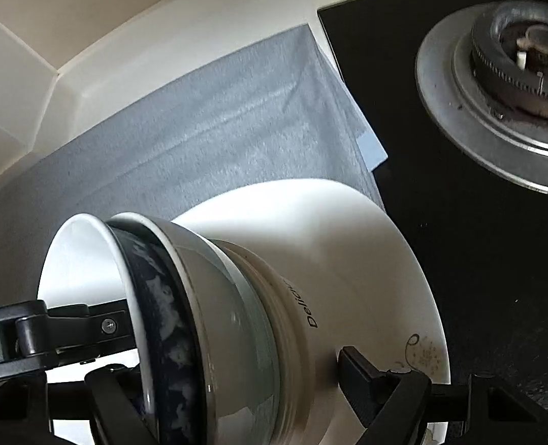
farther from camera (the spot at (352, 268) vs the spot at (480, 198)): spot at (480, 198)
the spot at (344, 363) compared to the spot at (312, 101), nearer: spot at (344, 363)
the spot at (289, 372) compared to the spot at (63, 157), nearer: spot at (289, 372)
the spot at (20, 426) range from camera (millimetres): 53
the spot at (289, 372) ↔ the spot at (63, 157) distance (millimetres): 421
3D dist the spot at (20, 426) to the spot at (312, 101) (millimetres): 295
